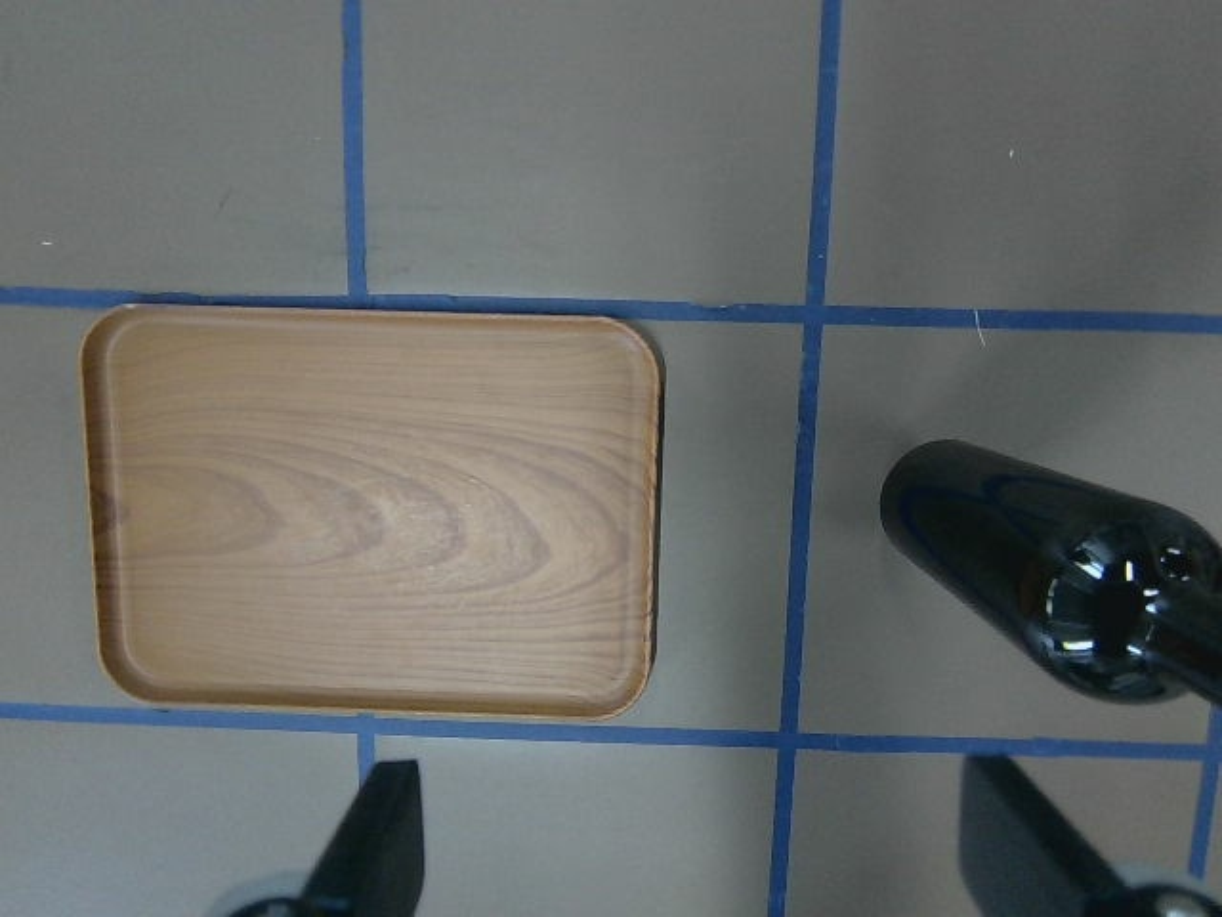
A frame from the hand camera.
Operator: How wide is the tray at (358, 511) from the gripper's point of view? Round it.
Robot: Probably around 31 cm.
